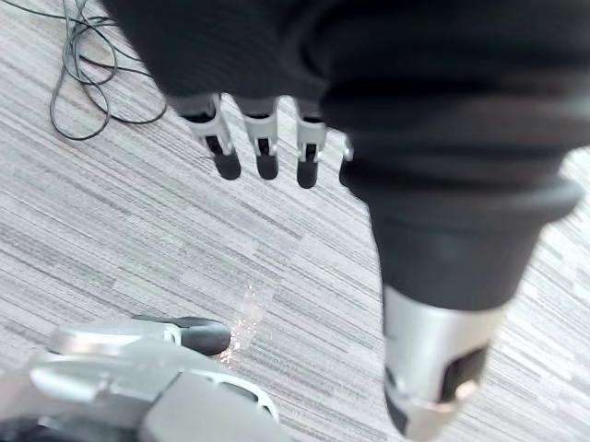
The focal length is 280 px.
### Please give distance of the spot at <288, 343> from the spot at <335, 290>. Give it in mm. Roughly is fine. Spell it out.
One hundred forty-nine millimetres

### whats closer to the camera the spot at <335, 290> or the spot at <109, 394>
The spot at <109, 394>

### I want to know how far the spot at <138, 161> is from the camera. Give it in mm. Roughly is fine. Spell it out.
Five hundred sixty-four millimetres

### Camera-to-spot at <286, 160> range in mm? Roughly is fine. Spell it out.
Six hundred thirty-one millimetres

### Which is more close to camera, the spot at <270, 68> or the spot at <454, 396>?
The spot at <270, 68>

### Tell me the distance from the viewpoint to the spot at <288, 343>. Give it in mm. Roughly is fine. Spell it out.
Five hundred seventy millimetres

